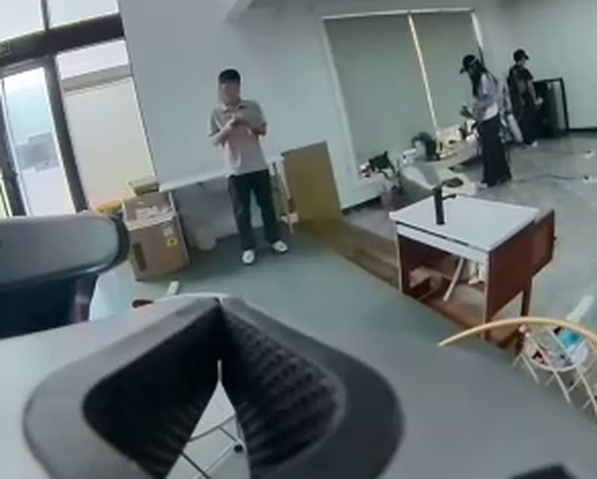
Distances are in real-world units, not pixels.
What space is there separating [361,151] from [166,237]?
2869 millimetres

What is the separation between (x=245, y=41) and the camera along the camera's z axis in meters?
2.951

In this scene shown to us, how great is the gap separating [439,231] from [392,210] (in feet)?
8.536

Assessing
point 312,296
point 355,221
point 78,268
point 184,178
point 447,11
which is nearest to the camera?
point 78,268

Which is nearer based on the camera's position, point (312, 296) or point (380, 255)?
point (312, 296)

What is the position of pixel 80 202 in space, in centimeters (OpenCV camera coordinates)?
(-244.0, -29.6, 293.1)

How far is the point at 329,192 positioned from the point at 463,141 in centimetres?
269.2

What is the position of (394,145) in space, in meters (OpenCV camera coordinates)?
(1.435, -1.298, 4.420)

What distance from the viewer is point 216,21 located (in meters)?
2.741

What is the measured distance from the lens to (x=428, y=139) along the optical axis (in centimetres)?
441.6

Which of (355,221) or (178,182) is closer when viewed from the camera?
(178,182)

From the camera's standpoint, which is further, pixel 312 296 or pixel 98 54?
pixel 98 54

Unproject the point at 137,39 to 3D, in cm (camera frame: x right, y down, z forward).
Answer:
(-164.3, -205.8, 245.1)

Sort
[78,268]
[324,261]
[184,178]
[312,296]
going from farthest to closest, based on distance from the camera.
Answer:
[184,178] → [324,261] → [312,296] → [78,268]

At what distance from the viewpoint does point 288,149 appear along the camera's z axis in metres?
3.523

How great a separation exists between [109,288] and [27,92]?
96.81 inches

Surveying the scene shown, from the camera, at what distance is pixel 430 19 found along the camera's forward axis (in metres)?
4.252

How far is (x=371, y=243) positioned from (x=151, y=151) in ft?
7.761

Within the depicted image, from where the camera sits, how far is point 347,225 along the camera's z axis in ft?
11.616

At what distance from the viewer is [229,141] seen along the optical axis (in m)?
2.372

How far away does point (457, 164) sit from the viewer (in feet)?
15.022

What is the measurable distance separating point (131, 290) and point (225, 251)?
3.034ft

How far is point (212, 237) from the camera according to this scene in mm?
3101
